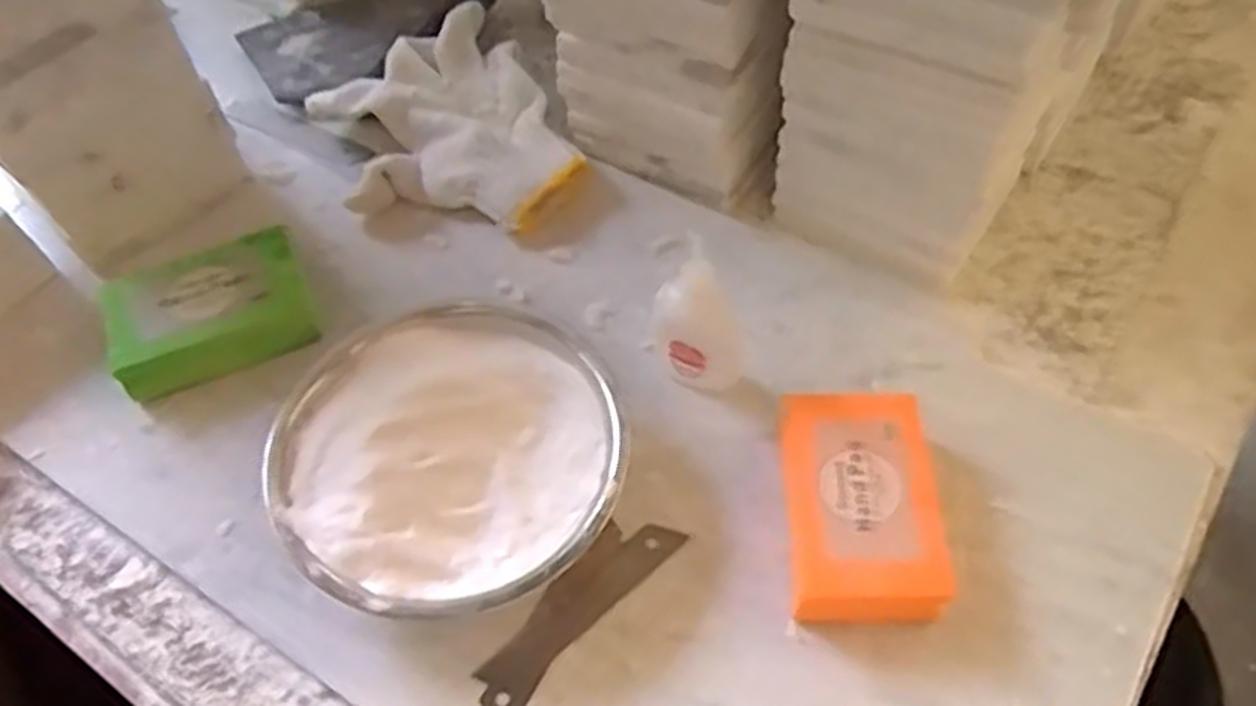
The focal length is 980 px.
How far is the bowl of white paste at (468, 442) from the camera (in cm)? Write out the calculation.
Edges: (261, 465), (626, 465)
True span ≈ 16.1 cm
Span in pixels = 626 - 261 = 365 px
Depth = focal length × true span / span in pixels = 980 × 16.1 / 365 = 43.2 cm
